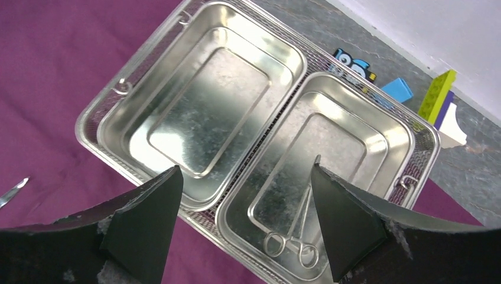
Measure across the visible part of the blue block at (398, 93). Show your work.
Real size ~ 3.1 cm
Opposite edges: (391, 82), (403, 101)
Size in pixels = sqrt((403 - 391)**2 + (101 - 82)**2) = 22 px
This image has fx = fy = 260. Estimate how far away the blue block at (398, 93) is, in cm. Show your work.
Depth = focal length * real size / size in pixels = 260 * 3.1 / 22 = 36.6 cm
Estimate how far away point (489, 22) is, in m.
0.319
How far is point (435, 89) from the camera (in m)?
0.371
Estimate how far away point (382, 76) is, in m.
0.387
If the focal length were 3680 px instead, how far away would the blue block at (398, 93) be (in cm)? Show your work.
Depth = focal length * real size / size in pixels = 3680 * 3.1 / 22 = 518.5 cm
